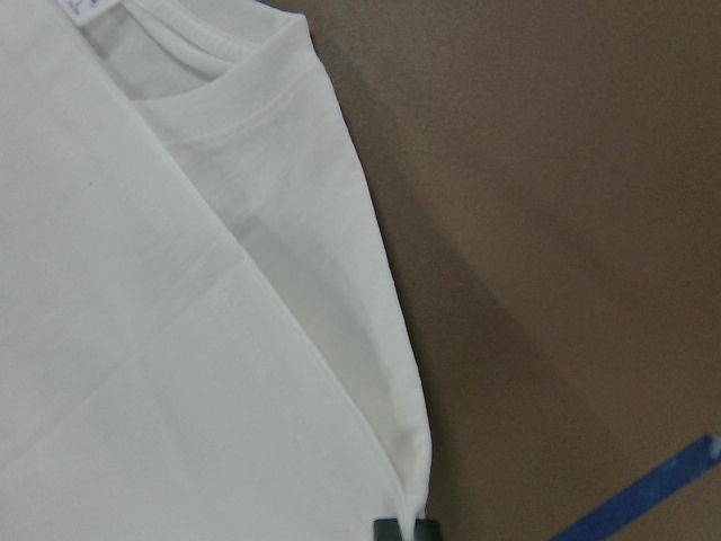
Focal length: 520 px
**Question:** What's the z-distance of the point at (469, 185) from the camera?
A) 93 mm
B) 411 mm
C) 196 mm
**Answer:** C

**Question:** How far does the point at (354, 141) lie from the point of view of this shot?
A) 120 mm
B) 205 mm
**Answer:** B

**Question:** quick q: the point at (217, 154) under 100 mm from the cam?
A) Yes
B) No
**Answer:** B

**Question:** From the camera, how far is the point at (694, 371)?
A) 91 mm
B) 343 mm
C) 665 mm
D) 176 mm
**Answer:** D

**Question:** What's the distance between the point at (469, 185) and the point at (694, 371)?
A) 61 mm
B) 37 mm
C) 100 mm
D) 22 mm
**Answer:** C

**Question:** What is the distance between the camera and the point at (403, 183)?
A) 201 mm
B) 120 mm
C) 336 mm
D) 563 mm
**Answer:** A

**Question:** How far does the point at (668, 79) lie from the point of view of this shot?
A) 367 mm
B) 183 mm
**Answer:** B

